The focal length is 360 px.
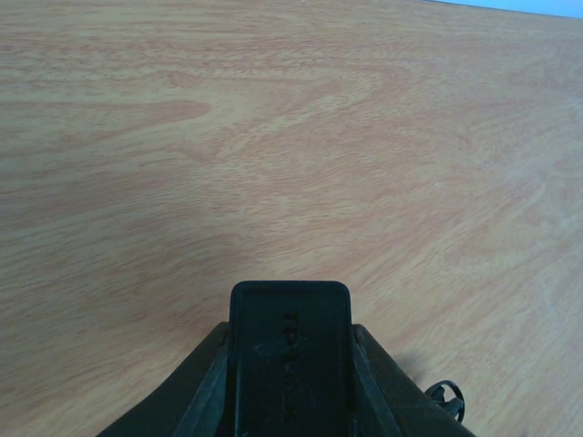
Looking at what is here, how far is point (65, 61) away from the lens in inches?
5.03

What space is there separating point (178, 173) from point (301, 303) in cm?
7.9

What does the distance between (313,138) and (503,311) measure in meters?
0.160

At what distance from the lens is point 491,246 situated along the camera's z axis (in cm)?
22.9

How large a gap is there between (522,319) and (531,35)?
0.972 ft

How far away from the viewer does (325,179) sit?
17.4 centimetres

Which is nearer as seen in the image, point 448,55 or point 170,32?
point 170,32

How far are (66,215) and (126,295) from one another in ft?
0.107

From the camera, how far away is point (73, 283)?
11.2 centimetres

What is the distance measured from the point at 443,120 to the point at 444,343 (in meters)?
0.143

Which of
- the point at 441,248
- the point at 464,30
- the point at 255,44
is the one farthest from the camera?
the point at 464,30

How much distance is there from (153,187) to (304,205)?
0.066 meters

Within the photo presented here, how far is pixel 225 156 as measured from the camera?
150 millimetres

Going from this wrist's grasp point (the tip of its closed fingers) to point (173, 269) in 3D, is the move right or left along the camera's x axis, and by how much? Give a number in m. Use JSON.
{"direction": "left", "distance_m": 0.042}

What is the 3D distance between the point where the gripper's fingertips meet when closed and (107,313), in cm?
6.2

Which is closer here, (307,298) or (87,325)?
(307,298)

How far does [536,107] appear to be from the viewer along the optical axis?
0.319 m

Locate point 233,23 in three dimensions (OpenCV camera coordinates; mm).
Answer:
(-26, -93, 171)

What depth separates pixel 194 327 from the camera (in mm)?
127

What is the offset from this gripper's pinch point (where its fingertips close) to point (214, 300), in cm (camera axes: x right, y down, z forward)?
(-2.8, -0.2, 3.7)

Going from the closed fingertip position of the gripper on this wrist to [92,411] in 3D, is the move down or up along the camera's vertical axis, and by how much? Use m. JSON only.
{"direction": "down", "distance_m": 0.025}

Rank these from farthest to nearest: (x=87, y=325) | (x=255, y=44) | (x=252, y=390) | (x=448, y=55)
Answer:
(x=448, y=55) → (x=255, y=44) → (x=87, y=325) → (x=252, y=390)

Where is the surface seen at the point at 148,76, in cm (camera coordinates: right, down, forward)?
(-5.6, -5.6, 14.2)

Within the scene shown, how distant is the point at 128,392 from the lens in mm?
112

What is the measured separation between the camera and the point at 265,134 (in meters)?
0.163

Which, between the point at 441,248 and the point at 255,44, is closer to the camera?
the point at 255,44

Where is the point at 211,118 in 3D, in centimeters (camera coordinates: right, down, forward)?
(-3.3, -4.1, 15.1)
